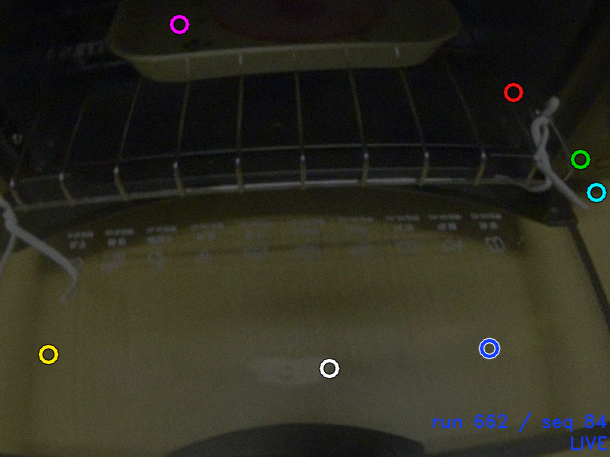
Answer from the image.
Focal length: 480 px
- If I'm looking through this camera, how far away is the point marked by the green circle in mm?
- 193 mm
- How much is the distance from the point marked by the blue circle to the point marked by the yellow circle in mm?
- 195 mm
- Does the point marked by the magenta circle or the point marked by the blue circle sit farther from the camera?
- the point marked by the magenta circle
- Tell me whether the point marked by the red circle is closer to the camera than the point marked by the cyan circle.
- yes
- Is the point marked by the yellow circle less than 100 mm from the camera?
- no
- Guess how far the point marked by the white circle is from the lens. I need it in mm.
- 178 mm
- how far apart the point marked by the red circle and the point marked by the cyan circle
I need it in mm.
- 95 mm
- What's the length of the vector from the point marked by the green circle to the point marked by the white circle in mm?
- 160 mm
